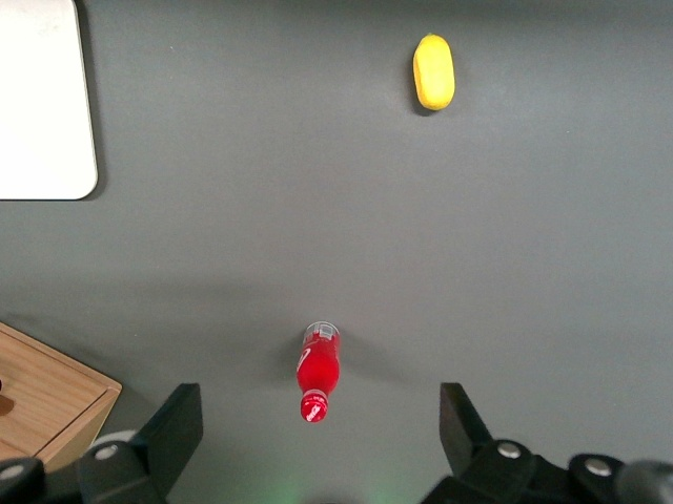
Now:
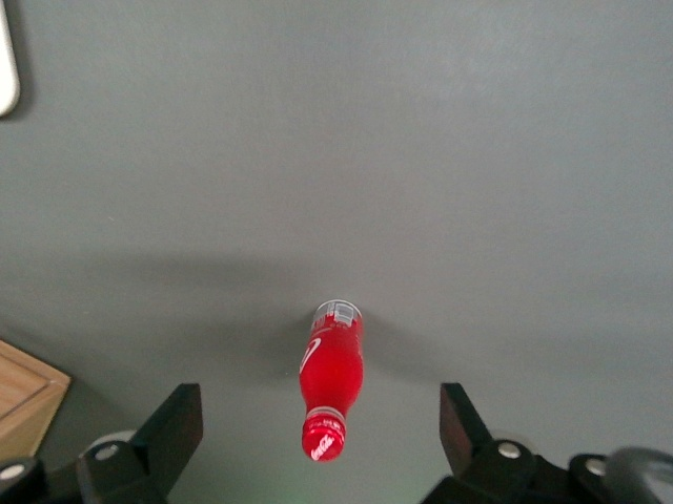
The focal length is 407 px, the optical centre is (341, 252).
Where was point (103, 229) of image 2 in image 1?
[151, 274]
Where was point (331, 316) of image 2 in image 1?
[317, 333]
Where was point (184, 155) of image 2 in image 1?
[212, 222]
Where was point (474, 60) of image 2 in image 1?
[411, 157]
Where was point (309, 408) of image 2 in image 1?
[304, 391]
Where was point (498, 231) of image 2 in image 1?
[433, 271]
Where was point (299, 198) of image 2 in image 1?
[293, 251]
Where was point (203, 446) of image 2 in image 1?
[221, 435]
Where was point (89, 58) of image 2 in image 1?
[147, 157]
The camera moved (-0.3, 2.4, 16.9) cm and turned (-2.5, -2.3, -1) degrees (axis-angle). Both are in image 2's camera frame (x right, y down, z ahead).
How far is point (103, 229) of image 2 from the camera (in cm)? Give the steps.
In image 1: (151, 274)
Lens distortion: small
Without the rotation = (151, 274) rotated by (2.5, 2.3, 1) degrees = (171, 253)
Parallax in x = 171 − 103 = 68 px
Pixels from centre = 171 − 341 = -170 px
Depth = (focal length × move right − pixels from centre × move ahead) / parallax = (407 × (-0.3) − (-170) × 16.9) / 68 = (-122.1 − (-2873)) / 68 = 2750.9 / 68 = 40.5 cm
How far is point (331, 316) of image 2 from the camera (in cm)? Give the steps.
In image 1: (317, 333)
Lens distortion: small
Without the rotation = (317, 333) rotated by (2.5, 2.3, 1) degrees = (332, 314)
Parallax in y = 314 − 316 = -2 px, too small to triangulate
Depth by eye ≈ 38.1 cm
